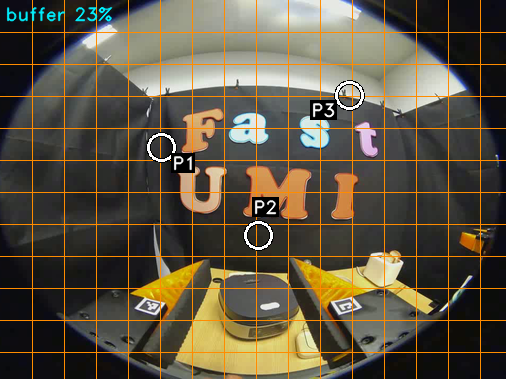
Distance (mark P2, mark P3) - 120.8 centimetres.
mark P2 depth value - 92.5 centimetres.
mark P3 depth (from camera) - 83.4 centimetres.
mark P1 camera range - 100.3 centimetres.
